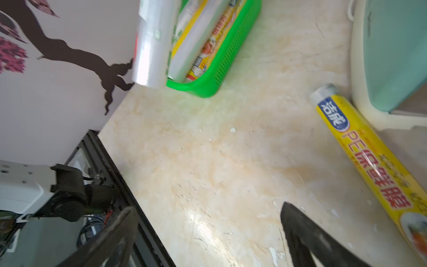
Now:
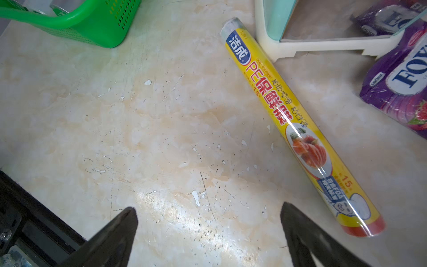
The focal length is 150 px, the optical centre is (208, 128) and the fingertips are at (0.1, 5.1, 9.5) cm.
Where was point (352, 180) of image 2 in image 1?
out of view
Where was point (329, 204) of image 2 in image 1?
out of view
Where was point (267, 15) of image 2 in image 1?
[372, 86]
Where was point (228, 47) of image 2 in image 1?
[320, 111]
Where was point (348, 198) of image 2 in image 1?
out of view
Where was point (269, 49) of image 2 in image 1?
[373, 118]
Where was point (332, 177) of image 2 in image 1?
out of view
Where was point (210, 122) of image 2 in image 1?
[293, 179]
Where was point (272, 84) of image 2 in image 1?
[380, 159]
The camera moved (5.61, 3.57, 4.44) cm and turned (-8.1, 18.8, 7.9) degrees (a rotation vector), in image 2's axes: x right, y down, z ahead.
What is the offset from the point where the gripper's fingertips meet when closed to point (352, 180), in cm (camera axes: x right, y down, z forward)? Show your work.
Same point in image 1: out of view, so can't triangulate
Depth ≈ 16.6 cm
Right of the camera ≈ 16.1 cm
Down from the camera ≈ 5.4 cm
Offset = (right, down, depth) − fingertips = (16.1, 5.4, 16.6) − (0.1, 5.1, 9.5) = (16.0, 0.3, 7.1) cm
Would closing now pinch that exact spot? no
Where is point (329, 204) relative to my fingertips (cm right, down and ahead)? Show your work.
Same point in image 1: out of view, so can't triangulate
Depth ≈ 17.7 cm
Right of the camera ≈ 14.4 cm
Down from the camera ≈ 8.4 cm
Offset = (right, down, depth) − fingertips = (14.4, 8.4, 17.7) − (0.1, 5.1, 9.5) = (14.3, 3.3, 8.2) cm
Would closing now pinch that exact spot? no
